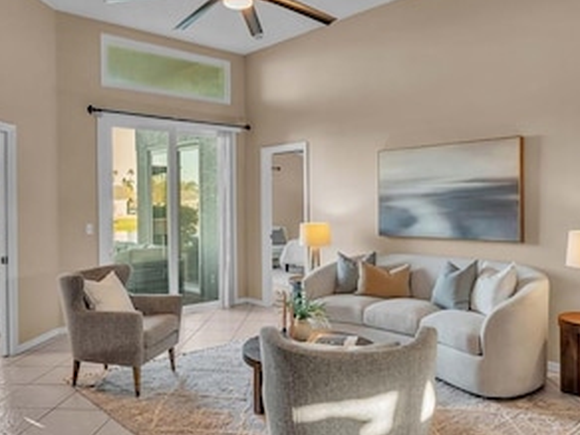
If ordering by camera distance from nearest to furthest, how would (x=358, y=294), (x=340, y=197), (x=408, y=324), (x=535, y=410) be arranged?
1. (x=535, y=410)
2. (x=408, y=324)
3. (x=358, y=294)
4. (x=340, y=197)

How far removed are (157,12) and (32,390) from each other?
384cm

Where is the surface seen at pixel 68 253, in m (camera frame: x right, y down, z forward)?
(-2.34, 0.37, 5.68)

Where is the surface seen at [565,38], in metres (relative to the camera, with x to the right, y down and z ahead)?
(2.17, -1.42, 4.18)

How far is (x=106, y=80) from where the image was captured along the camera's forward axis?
234 inches

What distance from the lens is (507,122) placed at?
4.57 meters

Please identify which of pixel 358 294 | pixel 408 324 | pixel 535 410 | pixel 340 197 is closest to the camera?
pixel 535 410

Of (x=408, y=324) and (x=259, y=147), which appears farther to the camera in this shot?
(x=259, y=147)

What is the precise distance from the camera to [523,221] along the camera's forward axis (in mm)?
4482

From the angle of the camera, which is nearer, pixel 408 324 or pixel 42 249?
pixel 408 324

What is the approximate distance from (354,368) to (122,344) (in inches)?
95.6

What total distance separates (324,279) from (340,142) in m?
1.63

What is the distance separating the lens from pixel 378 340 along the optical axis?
4.58 metres

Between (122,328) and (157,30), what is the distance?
3.77m

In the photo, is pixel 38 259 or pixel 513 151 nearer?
pixel 513 151

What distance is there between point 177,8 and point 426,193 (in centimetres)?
317

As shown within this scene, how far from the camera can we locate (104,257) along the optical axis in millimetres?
5970

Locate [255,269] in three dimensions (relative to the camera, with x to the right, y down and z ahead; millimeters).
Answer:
(-466, 688, 7216)

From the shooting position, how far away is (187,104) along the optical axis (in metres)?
6.67

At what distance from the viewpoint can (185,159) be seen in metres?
6.81

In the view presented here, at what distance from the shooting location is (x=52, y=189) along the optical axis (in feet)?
18.1

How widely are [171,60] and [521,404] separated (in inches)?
206

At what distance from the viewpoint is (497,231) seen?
15.0 ft
